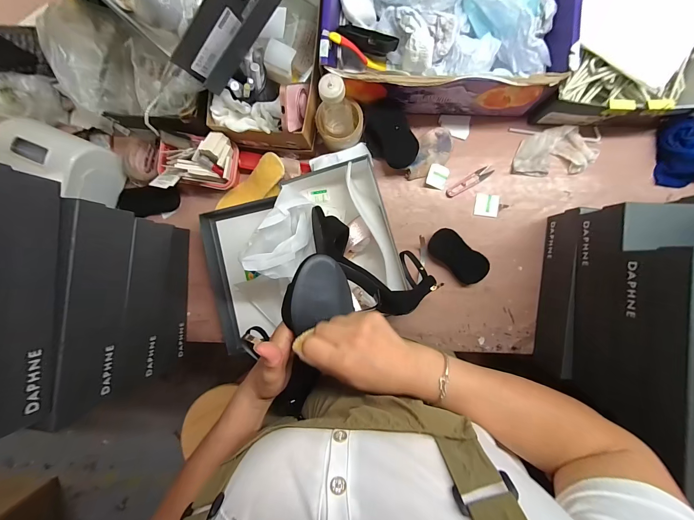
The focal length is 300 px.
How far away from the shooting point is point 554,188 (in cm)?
60.0

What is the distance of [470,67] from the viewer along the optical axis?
51.1cm

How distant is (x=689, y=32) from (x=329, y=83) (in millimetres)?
598

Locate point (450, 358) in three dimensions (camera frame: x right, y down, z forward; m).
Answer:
(0.112, 0.106, 0.318)

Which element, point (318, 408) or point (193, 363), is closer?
point (318, 408)

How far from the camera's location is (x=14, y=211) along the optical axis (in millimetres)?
329

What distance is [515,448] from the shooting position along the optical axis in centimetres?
29.5

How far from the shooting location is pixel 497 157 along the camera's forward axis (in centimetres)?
60.8

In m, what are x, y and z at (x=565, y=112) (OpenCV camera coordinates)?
(0.404, -0.273, 0.546)

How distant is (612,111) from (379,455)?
0.665 meters

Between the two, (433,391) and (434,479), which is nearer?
(434,479)

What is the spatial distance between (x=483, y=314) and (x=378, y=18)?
2.003 ft

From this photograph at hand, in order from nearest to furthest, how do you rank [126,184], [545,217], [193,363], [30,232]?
[30,232], [545,217], [126,184], [193,363]

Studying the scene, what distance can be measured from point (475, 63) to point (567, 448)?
561 millimetres

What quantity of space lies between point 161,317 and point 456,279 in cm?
128.4

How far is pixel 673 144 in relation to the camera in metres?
0.548

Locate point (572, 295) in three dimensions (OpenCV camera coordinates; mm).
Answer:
(388, 61, 507)

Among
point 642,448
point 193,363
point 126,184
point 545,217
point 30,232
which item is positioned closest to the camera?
point 642,448

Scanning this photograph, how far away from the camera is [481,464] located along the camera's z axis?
0.213m

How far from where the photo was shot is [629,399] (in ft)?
1.275

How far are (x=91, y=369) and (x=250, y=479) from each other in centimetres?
33.9

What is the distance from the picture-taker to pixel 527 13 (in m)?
0.470

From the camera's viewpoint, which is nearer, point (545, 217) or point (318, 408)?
point (318, 408)
